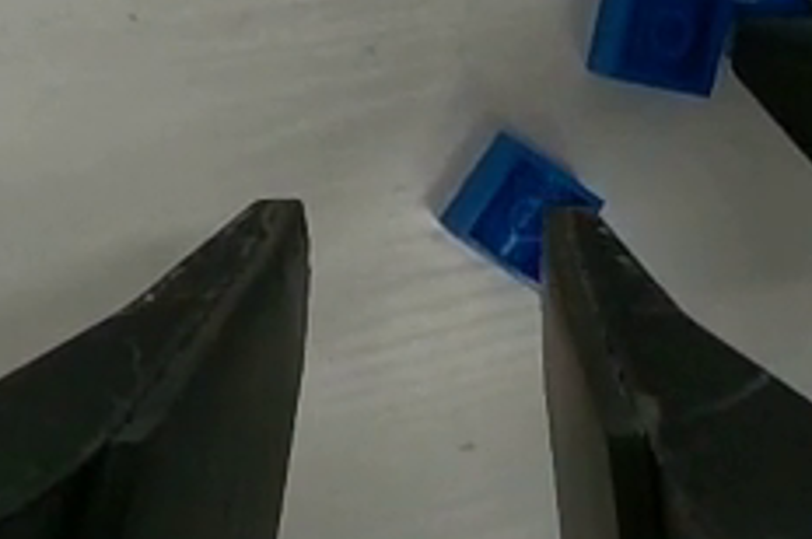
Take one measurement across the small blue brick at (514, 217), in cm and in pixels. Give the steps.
Physical span ~ 1.6 cm
Edge pixels: (486, 258), (555, 161)
Apparent span = sqrt((555 - 486)**2 + (258 - 161)**2) = 119 px
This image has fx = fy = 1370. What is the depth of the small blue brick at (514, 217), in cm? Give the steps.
Depth = focal length * physical span / apparent span = 1370 * 1.6 / 119 = 18.4 cm
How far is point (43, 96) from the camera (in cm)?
17.5
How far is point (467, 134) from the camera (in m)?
0.192
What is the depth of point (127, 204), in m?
0.180
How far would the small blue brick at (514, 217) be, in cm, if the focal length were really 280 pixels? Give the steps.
Depth = focal length * physical span / apparent span = 280 * 1.6 / 119 = 3.8 cm
